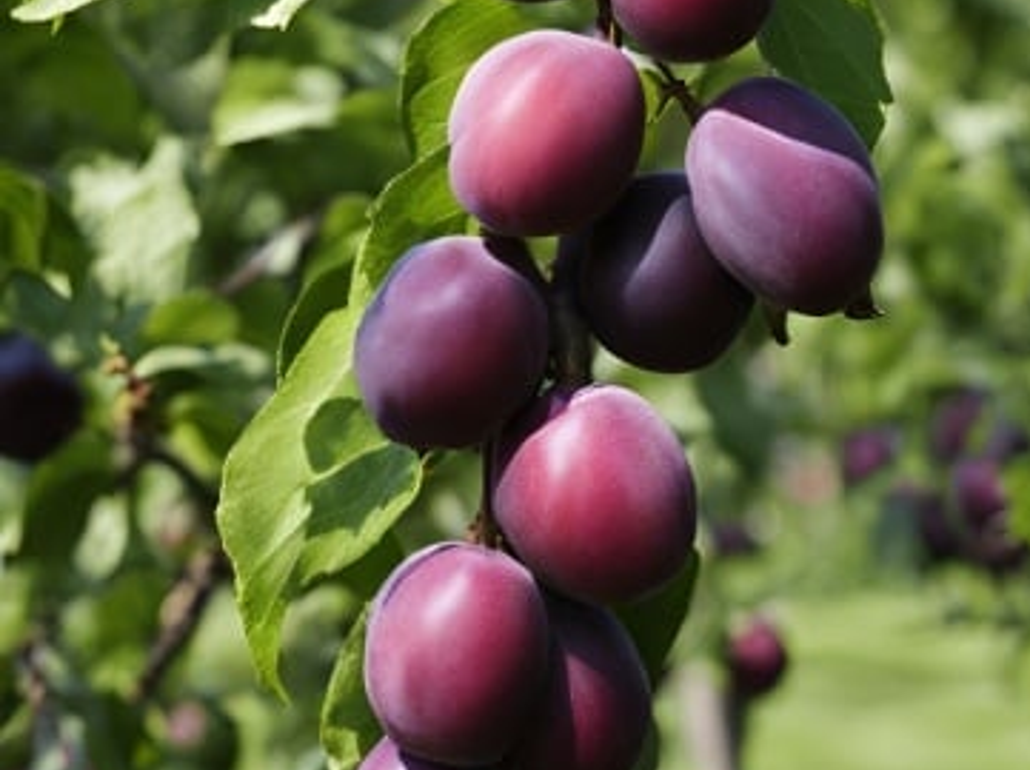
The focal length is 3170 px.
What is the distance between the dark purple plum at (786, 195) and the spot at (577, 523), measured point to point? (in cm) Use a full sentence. The Euclidean distance from the dark purple plum at (786, 195) to the spot at (577, 523) measures 7.5 cm.
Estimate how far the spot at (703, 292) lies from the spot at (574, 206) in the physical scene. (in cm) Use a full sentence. The spot at (574, 206) and the spot at (703, 292) are 3.1 cm apart.
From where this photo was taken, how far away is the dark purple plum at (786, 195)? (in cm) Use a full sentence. The dark purple plum at (786, 195) lies at roughly 62.0 cm from the camera.
